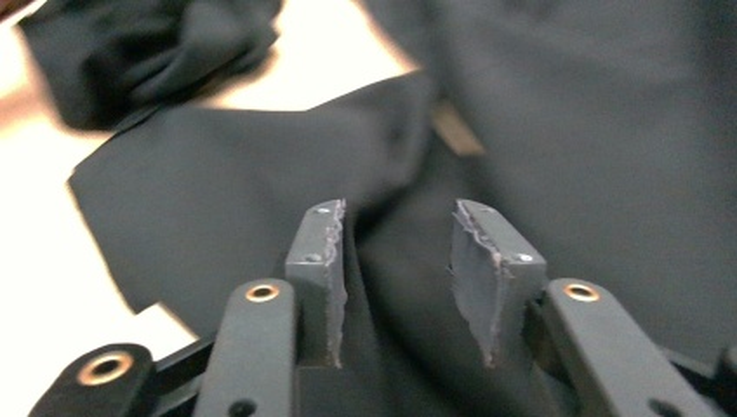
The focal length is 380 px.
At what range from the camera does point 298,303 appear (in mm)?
72

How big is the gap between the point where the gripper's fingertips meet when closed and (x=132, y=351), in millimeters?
73

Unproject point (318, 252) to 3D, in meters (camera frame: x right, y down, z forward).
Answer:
(-0.010, 0.009, 0.076)

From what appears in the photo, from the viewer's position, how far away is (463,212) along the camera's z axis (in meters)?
0.096

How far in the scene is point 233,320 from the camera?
0.061 metres

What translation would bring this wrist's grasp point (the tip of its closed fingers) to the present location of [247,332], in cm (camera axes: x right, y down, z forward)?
(-2.8, 1.3, -5.3)

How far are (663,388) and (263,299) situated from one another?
0.060 meters

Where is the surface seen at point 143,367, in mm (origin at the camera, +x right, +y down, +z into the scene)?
(-32, 23, 54)

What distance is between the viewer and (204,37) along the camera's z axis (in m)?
0.314

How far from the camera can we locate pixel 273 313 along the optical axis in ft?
0.208

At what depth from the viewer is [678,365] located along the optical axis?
6.0cm

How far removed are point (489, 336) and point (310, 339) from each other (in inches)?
1.43

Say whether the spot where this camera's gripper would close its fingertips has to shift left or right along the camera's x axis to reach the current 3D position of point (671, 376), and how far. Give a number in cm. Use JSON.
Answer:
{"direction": "right", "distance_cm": 3.2}

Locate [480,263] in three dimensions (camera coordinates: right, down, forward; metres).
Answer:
(0.024, 0.012, 0.082)

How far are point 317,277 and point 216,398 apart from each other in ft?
0.094

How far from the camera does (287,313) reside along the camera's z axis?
0.063 metres

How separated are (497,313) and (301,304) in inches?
1.52

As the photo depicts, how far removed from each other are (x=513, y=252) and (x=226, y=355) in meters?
0.055

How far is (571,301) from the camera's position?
65 millimetres

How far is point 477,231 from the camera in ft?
0.286
